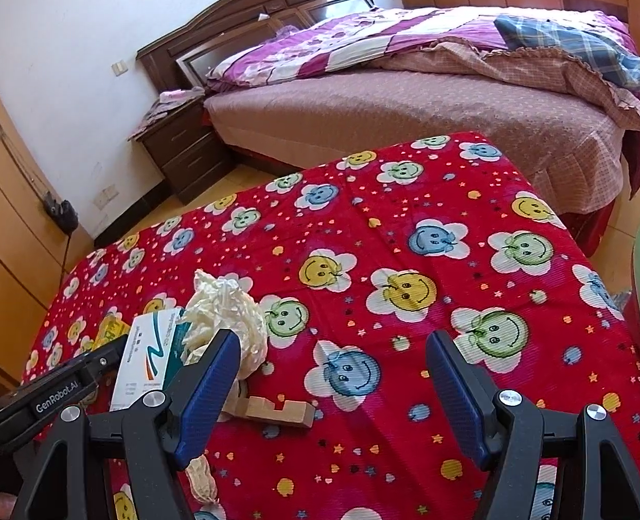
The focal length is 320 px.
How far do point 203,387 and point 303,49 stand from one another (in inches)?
70.52

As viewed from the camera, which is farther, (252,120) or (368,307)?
(252,120)

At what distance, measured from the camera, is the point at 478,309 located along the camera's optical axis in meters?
0.142

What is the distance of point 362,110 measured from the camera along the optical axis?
2.431ft

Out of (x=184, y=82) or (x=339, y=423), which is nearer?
(x=339, y=423)

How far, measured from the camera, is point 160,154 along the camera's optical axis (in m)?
1.560

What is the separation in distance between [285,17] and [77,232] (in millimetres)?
2029

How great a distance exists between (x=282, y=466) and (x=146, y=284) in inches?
8.57

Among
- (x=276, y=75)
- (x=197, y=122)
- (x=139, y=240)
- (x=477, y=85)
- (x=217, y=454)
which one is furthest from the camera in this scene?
(x=197, y=122)

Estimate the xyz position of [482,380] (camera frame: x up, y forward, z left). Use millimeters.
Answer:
(-35, 79, -47)

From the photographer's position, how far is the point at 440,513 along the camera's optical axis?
0.086 metres

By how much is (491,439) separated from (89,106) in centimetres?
222.0

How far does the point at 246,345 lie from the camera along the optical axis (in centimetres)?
15.2

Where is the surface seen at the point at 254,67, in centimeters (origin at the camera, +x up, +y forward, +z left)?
(99.3, 141.4, 35.3)

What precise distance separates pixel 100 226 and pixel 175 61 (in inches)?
46.30

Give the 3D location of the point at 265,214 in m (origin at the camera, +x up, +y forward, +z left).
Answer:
(0.040, 0.276, 0.048)

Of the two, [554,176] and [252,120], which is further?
[252,120]

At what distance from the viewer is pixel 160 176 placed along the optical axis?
6.217 feet

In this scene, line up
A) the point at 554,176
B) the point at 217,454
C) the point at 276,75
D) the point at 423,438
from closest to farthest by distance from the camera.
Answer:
the point at 423,438, the point at 217,454, the point at 554,176, the point at 276,75

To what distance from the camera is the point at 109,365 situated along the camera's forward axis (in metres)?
0.175

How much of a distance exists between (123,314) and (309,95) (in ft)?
2.946

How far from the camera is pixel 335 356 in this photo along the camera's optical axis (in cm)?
15.6

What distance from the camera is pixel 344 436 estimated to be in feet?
0.412
